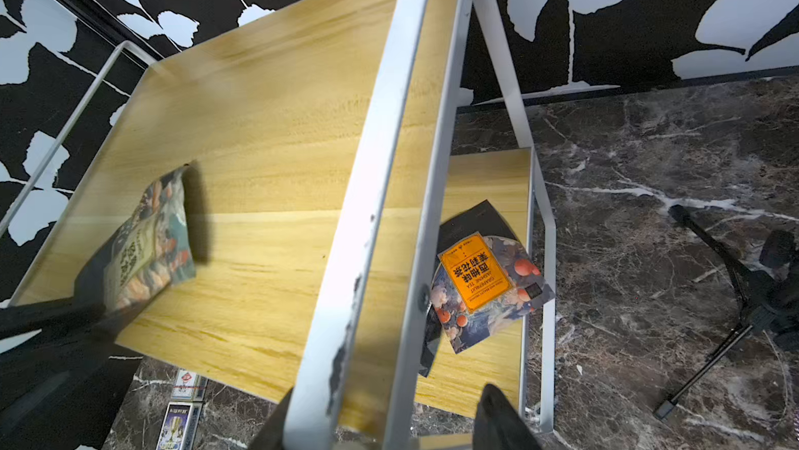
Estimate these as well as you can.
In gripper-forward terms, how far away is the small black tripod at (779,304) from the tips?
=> About 12.4 cm.
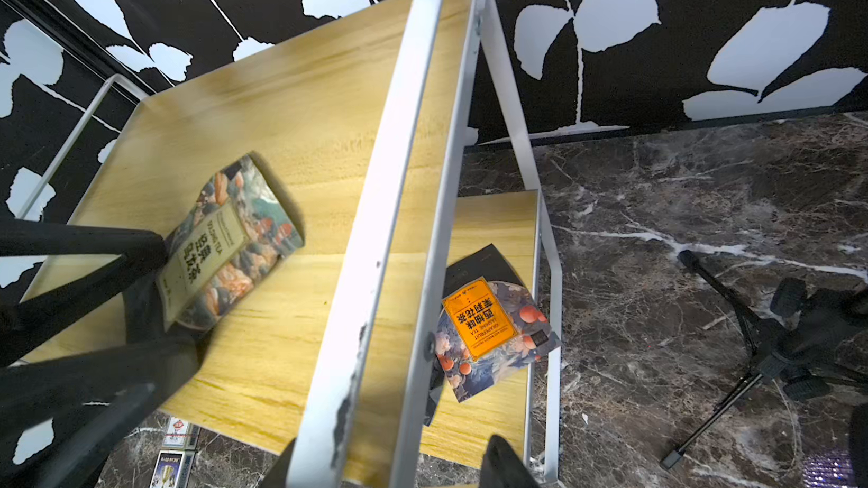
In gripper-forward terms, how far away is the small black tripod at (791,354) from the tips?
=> About 12.6 cm.
